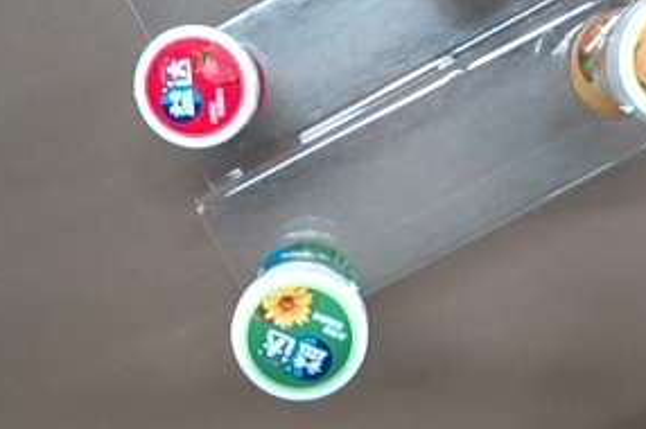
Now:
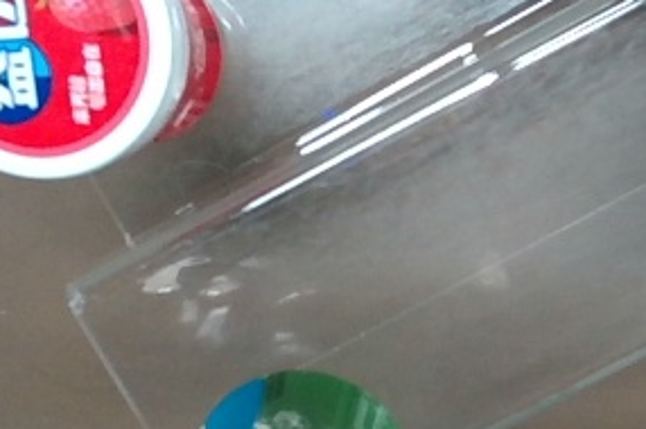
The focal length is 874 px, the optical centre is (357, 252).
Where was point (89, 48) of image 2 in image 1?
[218, 90]
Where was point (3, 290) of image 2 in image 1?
[116, 224]
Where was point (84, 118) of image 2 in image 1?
[215, 120]
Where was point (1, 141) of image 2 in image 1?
[176, 130]
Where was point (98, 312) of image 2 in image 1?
[211, 214]
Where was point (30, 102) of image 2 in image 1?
[191, 113]
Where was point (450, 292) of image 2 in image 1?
[380, 206]
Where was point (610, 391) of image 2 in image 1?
[493, 291]
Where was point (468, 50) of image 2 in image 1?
[404, 81]
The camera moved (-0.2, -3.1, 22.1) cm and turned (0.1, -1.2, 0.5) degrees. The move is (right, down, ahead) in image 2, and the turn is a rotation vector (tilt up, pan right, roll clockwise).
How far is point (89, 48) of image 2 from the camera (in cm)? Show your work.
Match in image 1: (218, 90)
Lens distortion: small
With the camera's turn undone = (218, 90) rotated by (-0.1, 1.2, -0.5) degrees = (235, 93)
Parallax in x = 235 - 89 = 146 px
Pixels from centre = 235 - 357 = -122 px
Depth = (focal length * move right - pixels from centre * move ahead) / parallax = (874 * (-0.2) - (-122) * 22.1) / 146 = (-174.8 - (-2696.2)) / 146 = 2521.4 / 146 = 17.3 cm
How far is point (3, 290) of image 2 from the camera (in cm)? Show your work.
Match in image 1: (116, 224)
Lens distortion: small
With the camera's turn undone = (116, 224) rotated by (-0.1, 1.2, -0.5) degrees = (135, 228)
Parallax in x = 135 - 3 = 132 px
Pixels from centre = 135 - 357 = -222 px
Depth = (focal length * move right - pixels from centre * move ahead) / parallax = (874 * (-0.2) - (-222) * 22.1) / 132 = (-174.8 - (-4906.2)) / 132 = 4731.4 / 132 = 35.8 cm
